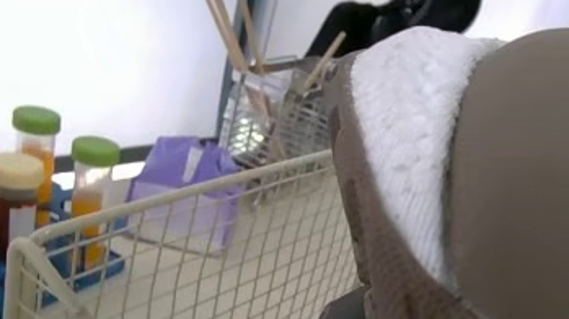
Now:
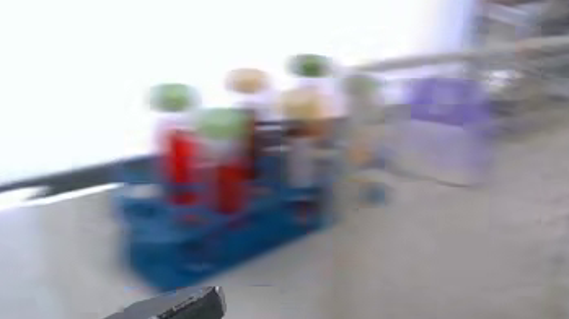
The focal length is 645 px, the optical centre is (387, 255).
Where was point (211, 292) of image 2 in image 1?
on the gripper
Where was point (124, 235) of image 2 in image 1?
out of view
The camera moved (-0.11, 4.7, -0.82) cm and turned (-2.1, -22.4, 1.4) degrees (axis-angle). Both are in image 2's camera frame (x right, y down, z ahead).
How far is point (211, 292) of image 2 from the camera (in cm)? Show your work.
Same point in image 1: it moves with the camera, so can't triangulate
Depth by eye ≈ 9.7 cm
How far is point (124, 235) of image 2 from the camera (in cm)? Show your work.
Same point in image 1: out of view, so can't triangulate
Depth by eye ≈ 48.2 cm
